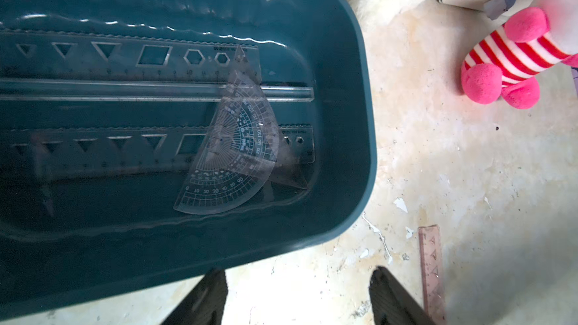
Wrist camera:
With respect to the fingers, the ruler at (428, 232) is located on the right.
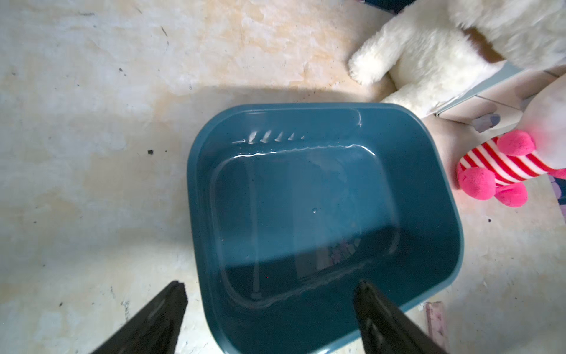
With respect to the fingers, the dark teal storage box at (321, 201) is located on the right.
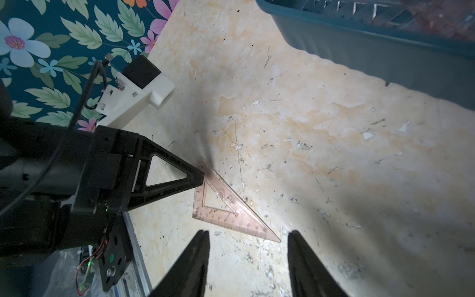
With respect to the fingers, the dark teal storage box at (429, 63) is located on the right.
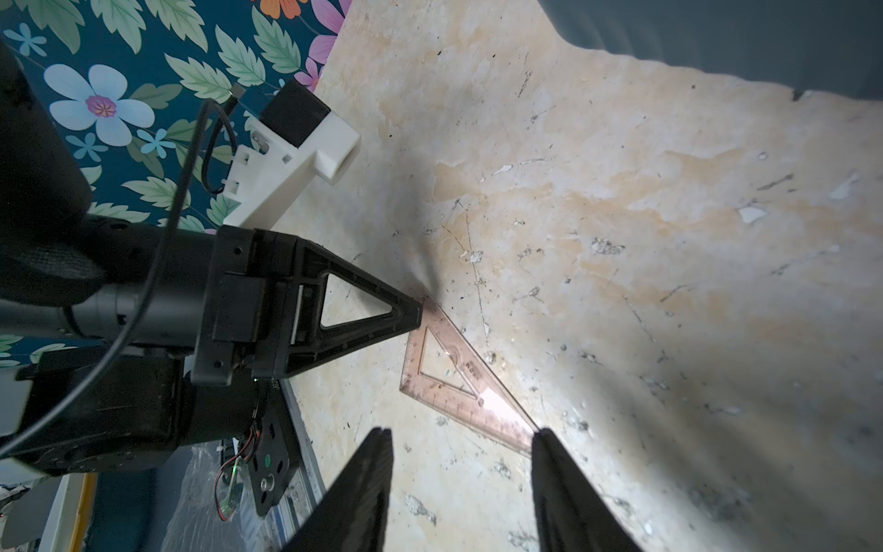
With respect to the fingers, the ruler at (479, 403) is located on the right.
